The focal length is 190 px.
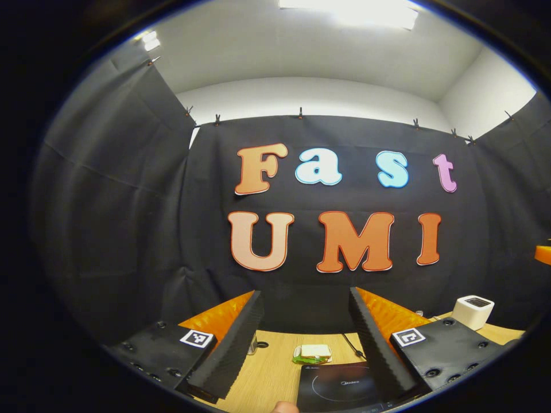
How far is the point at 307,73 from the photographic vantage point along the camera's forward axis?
171.8cm

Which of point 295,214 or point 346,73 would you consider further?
point 346,73

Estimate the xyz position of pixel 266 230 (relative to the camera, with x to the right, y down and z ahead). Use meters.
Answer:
(-0.044, 0.121, 0.819)

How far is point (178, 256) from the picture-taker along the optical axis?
2.533 ft

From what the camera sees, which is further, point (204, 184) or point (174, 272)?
point (204, 184)

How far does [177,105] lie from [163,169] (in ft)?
1.477

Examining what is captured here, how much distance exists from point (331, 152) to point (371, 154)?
21.9cm

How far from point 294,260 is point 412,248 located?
571 millimetres

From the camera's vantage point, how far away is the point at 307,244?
2.514 feet

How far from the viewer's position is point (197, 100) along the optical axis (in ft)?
5.354

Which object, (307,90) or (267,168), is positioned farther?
(307,90)

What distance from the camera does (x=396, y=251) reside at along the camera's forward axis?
68.0cm

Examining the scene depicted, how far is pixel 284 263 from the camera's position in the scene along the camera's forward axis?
2.493 feet

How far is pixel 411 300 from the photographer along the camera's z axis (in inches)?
23.79

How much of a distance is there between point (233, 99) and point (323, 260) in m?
1.858

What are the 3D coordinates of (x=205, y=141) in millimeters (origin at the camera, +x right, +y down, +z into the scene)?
(-451, -459, 1033)

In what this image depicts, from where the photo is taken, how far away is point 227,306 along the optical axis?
130 mm

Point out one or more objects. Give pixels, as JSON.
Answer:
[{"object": "white box", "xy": [473, 311]}, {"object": "black induction cooktop", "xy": [340, 390]}, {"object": "small green-and-white packet", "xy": [313, 354]}]
